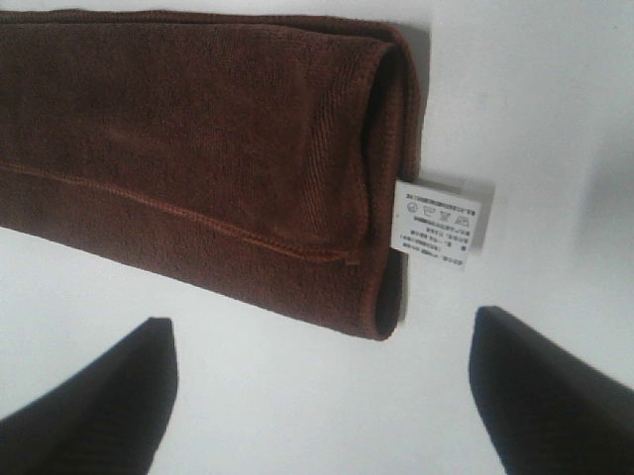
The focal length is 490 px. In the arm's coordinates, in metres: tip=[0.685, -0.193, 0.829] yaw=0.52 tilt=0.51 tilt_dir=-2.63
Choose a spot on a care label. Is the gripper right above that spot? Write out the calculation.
Care label: pixel (441, 217)
Spot straight below the gripper: (409, 246)
Offset right in the image ≈ 0.010 m
Offset up in the image ≈ 0.014 m
Image right, in the arm's axes = (cos(yaw), sin(yaw)) = (cos(0.52), sin(0.52)) = (0.868, 0.497)
Image up, in the arm's axes = (-sin(yaw), cos(yaw)) = (-0.497, 0.868)
Move = offset right × image right + offset up × image up = 0.010 × (0.868, 0.497) + 0.014 × (-0.497, 0.868) = (0.002, 0.017) m
New position = tip + move = (0.685, -0.193) + (0.002, 0.017) = (0.687, -0.176) m
Length of the move = √(0.002² + 0.017²) = 0.017 m
Lined up (within 0.02 m)? 0.017 < 0.02, so yes
